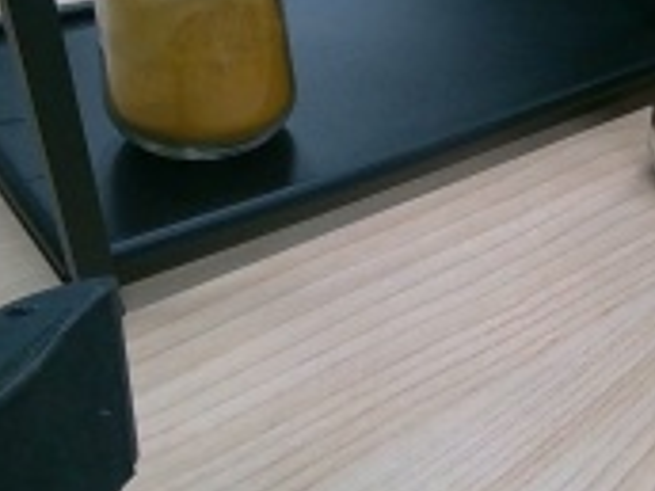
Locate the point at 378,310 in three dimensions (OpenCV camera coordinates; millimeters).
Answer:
(18, 21, 273)

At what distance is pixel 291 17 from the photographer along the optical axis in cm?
44.6

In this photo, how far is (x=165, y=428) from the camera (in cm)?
23.6

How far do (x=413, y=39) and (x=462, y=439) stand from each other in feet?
0.82

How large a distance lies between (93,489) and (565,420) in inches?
6.64

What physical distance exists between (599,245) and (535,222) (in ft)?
0.09

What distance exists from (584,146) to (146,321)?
20.2 cm

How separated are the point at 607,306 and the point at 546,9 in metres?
0.24

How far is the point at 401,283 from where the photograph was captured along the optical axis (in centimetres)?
28.4

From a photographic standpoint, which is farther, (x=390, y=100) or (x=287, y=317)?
(x=390, y=100)

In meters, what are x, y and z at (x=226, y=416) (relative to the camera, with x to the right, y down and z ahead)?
(-0.028, 0.048, 0.238)

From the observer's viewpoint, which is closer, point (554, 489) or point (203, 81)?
point (554, 489)

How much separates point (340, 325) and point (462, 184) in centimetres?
9.8

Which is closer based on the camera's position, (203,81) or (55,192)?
(55,192)

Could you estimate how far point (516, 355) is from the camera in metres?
0.25

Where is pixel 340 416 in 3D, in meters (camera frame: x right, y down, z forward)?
(0.004, 0.049, 0.236)

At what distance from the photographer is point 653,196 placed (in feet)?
1.06

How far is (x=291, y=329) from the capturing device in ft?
0.88

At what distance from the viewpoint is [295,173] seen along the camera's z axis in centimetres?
32.1

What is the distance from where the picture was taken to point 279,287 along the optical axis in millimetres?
286

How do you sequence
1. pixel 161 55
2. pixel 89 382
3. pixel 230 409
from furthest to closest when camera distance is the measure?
pixel 161 55
pixel 230 409
pixel 89 382

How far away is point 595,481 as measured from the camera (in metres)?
0.21

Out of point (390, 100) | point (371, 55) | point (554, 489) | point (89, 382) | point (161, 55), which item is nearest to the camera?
point (89, 382)
